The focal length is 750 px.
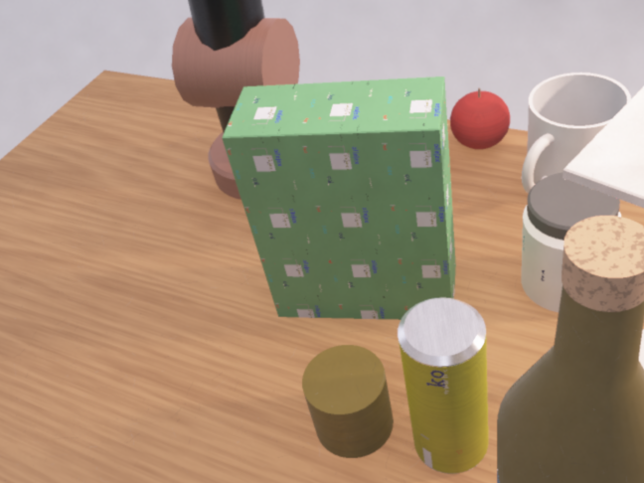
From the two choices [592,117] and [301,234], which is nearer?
[301,234]

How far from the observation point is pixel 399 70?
96.24 inches

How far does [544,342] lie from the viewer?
59.3cm

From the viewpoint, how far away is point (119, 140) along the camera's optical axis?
90.6cm

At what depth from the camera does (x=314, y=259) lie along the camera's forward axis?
0.597 m

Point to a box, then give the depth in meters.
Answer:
(347,194), 0.542 meters

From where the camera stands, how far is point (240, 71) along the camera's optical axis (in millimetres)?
681

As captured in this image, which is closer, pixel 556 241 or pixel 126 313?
pixel 556 241

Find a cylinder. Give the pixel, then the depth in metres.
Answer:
[348,401], 0.514 metres

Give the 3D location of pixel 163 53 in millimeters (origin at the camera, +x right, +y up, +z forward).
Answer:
(-595, 707, 2801)

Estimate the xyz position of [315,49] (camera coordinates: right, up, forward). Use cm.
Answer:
(-2.3, 67.9, 263.3)

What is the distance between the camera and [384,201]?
0.541 meters

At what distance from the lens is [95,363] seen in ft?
2.149

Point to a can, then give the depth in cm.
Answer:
(446,383), 44.7 cm

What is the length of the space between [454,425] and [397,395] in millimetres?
105

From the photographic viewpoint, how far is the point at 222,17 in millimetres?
666

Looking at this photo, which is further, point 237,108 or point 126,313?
point 126,313

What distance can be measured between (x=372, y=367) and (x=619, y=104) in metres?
0.355

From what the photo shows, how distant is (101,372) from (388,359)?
0.815 ft

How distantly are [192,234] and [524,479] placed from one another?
19.83 inches
